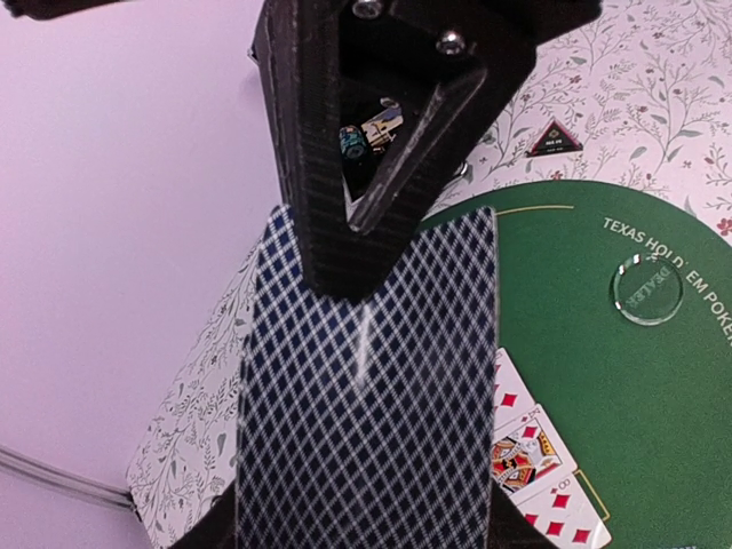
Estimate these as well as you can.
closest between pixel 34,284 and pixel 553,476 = pixel 553,476
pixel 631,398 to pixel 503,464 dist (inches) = 4.2
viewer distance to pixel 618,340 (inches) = 9.9
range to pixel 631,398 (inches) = 8.8
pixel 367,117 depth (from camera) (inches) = 23.0
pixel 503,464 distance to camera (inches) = 9.9
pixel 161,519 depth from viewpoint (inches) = 16.9
